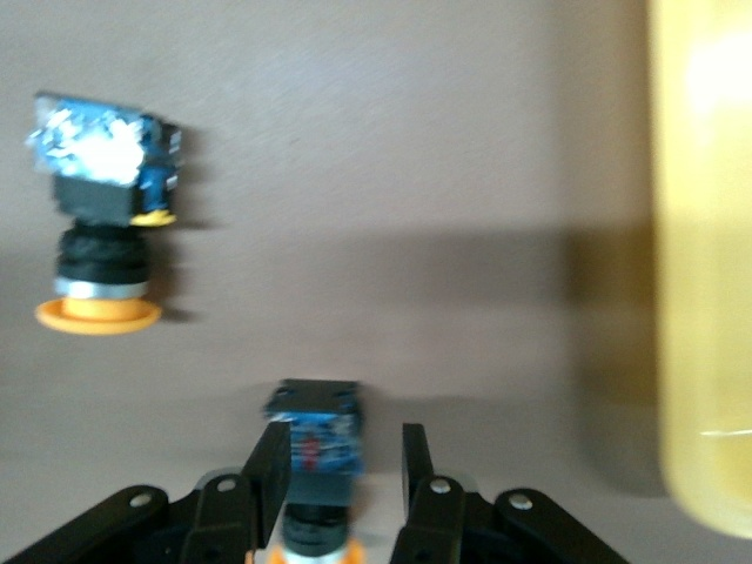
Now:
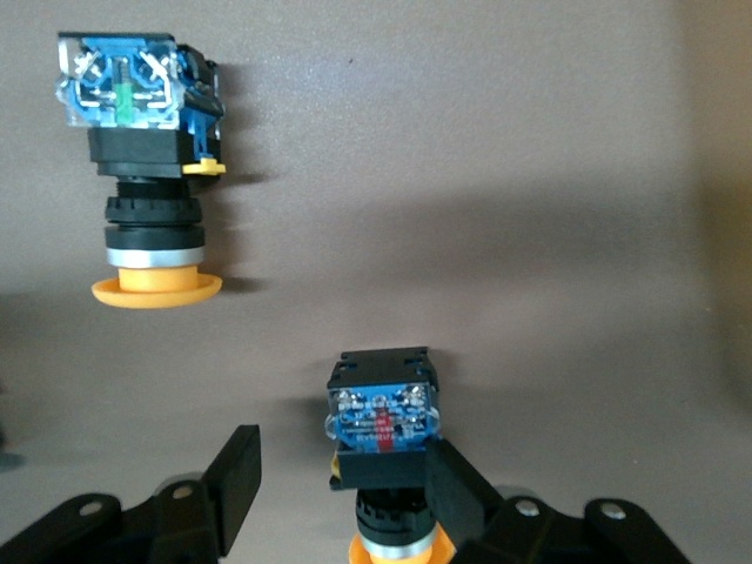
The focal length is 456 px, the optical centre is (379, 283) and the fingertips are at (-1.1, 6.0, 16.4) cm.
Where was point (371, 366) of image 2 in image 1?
[306, 394]
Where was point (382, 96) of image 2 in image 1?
[320, 167]
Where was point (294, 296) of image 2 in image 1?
[226, 328]
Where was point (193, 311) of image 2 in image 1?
[129, 338]
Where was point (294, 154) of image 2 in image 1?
[238, 209]
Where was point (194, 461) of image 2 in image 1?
[118, 468]
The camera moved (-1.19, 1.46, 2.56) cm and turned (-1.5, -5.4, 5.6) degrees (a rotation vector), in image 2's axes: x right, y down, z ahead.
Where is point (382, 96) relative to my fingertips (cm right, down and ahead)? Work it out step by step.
Same point in image 1: (320, 167)
Lens distortion: small
With the camera's turn undone = (320, 167) rotated by (1.5, 5.4, -5.6) degrees = (351, 160)
Disparity in y = 160 - 96 = 64 px
Pixels from centre = 160 - 283 = -123 px
Depth = (focal length * move down - pixels from centre * move ahead) / disparity = (456 * 1.46 - (-123) * 2.56) / 64 = (665.76 - (-314.88)) / 64 = 980.64 / 64 = 15.3 cm
Right of the camera = (x - centre x) * depth / focal length = (382 - 379) * 15.3 / 456 = 0.1 cm
Down from the camera = (y - centre y) * depth / focal length = (96 - 283) * 15.3 / 456 = -6.3 cm
Offset = (right, down, depth) - fingertips = (0.1, -6.3, 15.3) - (-1.1, 6.0, 16.4) = (1.2, -12.3, -1.1) cm
Between the fingers? no
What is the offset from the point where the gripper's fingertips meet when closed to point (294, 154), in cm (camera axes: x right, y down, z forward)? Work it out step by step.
Same point in image 1: (238, 209)
Lens distortion: small
With the camera's turn undone = (238, 209) rotated by (1.5, 5.4, -5.6) degrees = (276, 210)
Disparity in y = 210 - 154 = 56 px
Pixels from centre = 210 - 283 = -73 px
Depth = (focal length * move down - pixels from centre * move ahead) / disparity = (456 * 1.46 - (-73) * 2.56) / 56 = (665.76 - (-186.88)) / 56 = 852.64 / 56 = 15.2 cm
Right of the camera = (x - centre x) * depth / focal length = (294 - 379) * 15.2 / 456 = -2.8 cm
Down from the camera = (y - centre y) * depth / focal length = (154 - 283) * 15.2 / 456 = -4.3 cm
Offset = (right, down, depth) - fingertips = (-2.8, -4.3, 15.2) - (-1.1, 6.0, 16.4) = (-1.7, -10.3, -1.2) cm
Between the fingers? no
